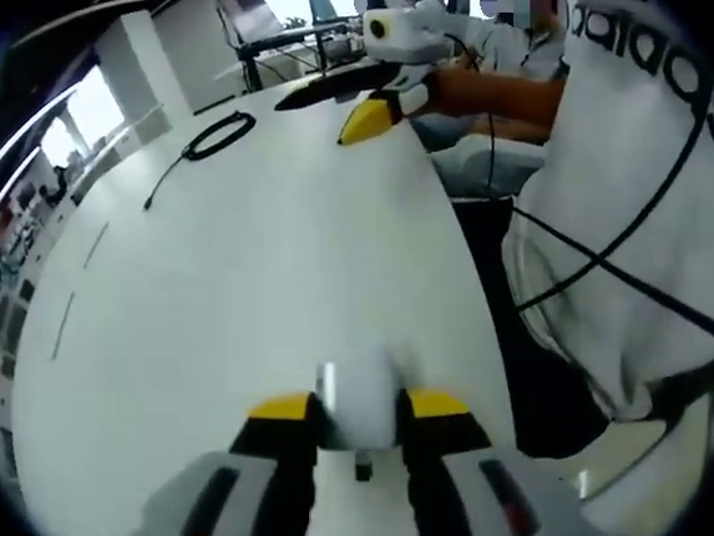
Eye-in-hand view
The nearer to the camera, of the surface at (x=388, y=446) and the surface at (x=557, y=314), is the surface at (x=388, y=446).
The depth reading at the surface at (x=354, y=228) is 20.0 cm.
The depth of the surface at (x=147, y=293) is 20.3 cm.
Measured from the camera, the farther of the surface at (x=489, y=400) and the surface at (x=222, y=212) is the surface at (x=222, y=212).
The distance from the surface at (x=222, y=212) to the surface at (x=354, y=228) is 15.1 cm.
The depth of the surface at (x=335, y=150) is 27.5 cm.
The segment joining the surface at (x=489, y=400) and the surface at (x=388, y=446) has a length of 6.8 cm.
